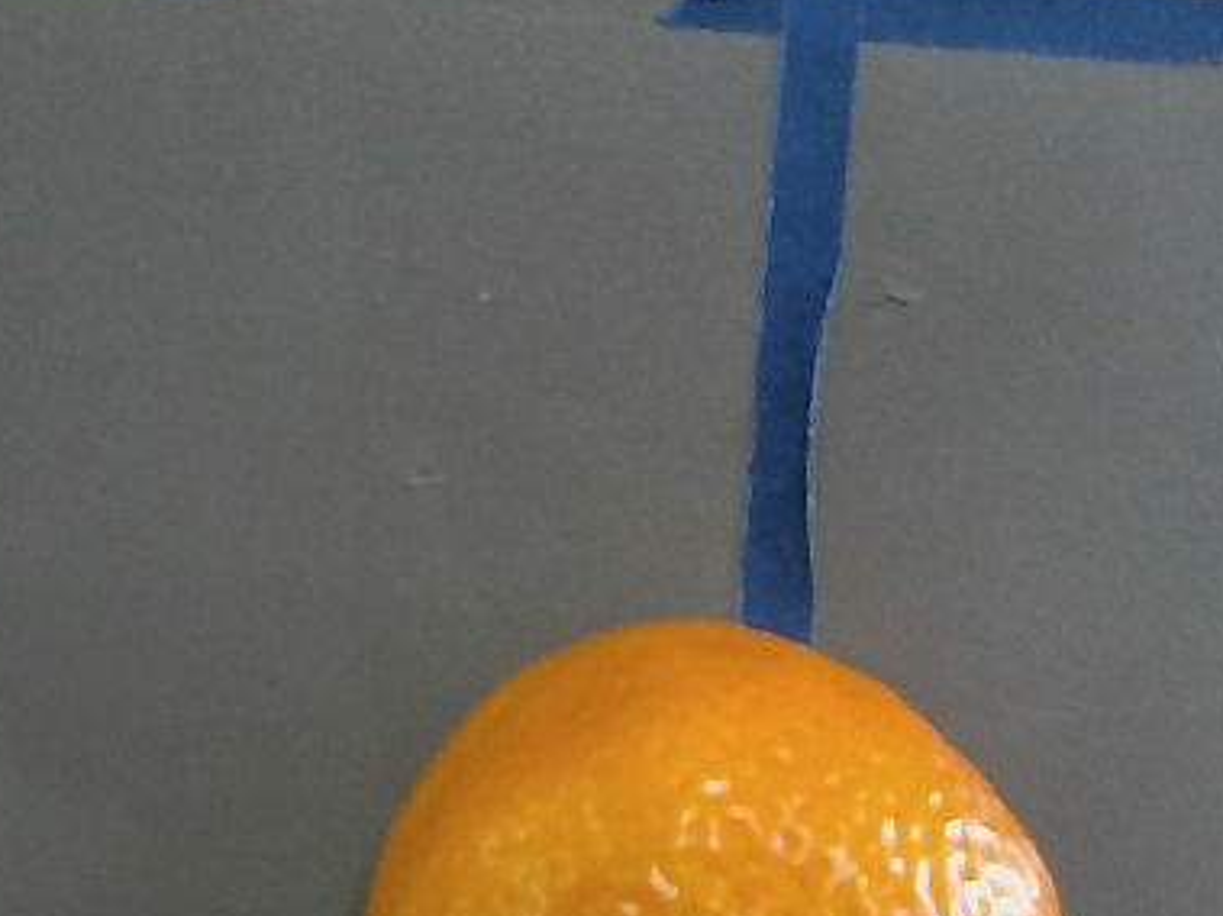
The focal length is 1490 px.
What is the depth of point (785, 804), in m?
0.14
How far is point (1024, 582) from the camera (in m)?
0.19
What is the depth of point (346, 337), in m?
0.19
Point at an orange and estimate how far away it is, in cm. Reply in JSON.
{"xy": [688, 833], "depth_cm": 13.9}
